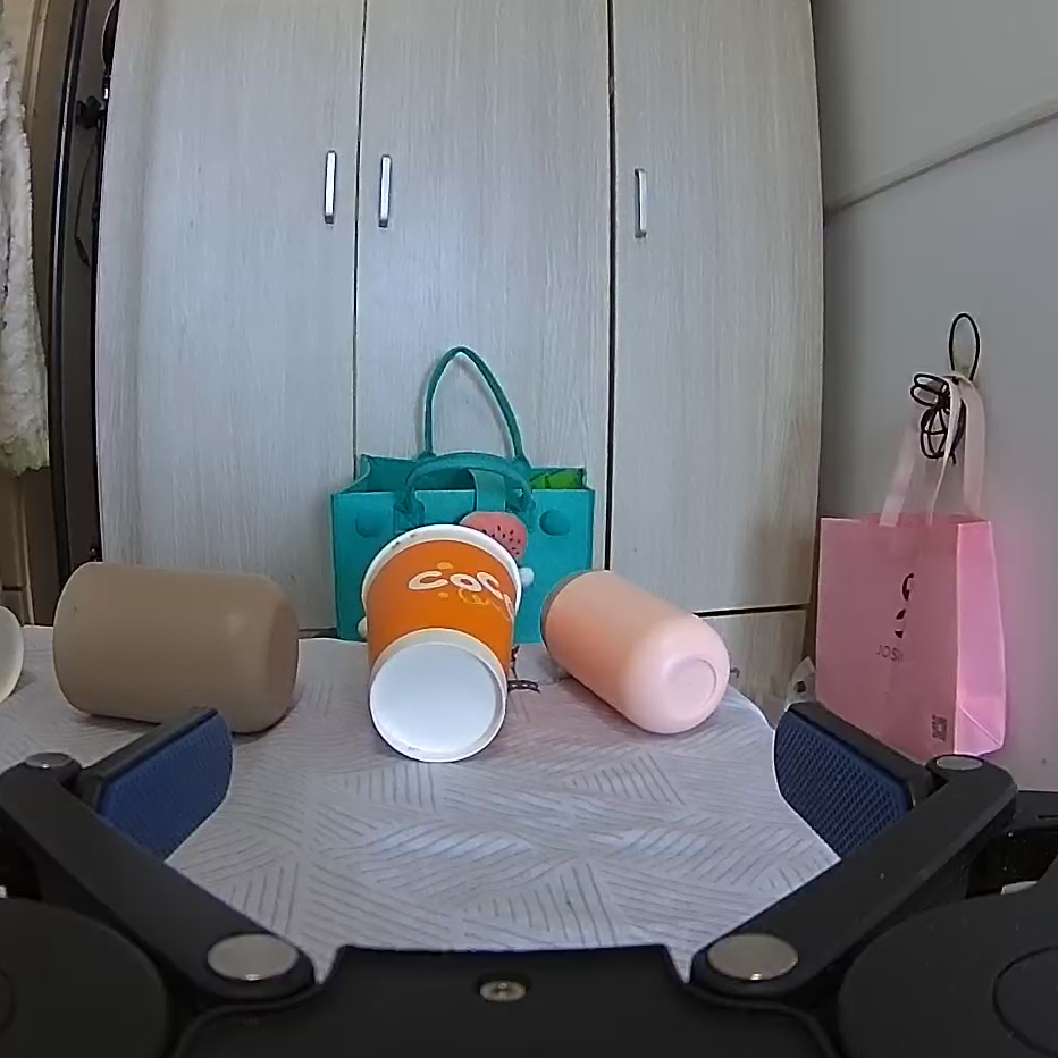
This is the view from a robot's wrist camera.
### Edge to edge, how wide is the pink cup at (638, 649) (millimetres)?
58

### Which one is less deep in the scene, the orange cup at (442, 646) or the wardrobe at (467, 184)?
orange cup

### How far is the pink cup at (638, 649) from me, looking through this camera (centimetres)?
38.3

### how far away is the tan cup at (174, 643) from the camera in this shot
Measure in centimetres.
35.3

